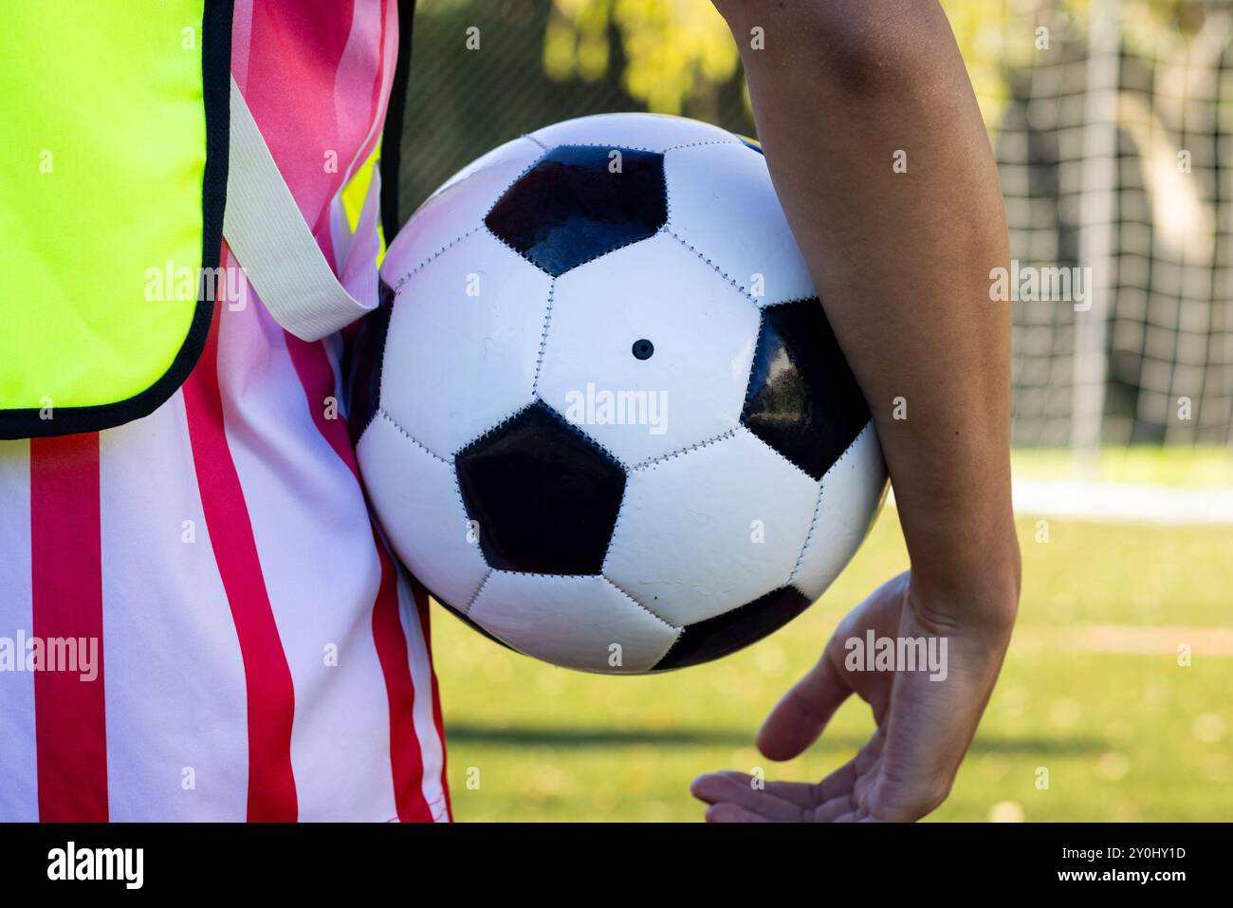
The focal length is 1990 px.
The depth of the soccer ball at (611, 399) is 76.0 cm.
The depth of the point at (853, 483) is 79.3 cm.
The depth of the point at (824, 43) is 66.9 cm.
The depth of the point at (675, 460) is 76.4 cm.
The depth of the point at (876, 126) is 68.2 cm.
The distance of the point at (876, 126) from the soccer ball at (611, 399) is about 15.1 cm.
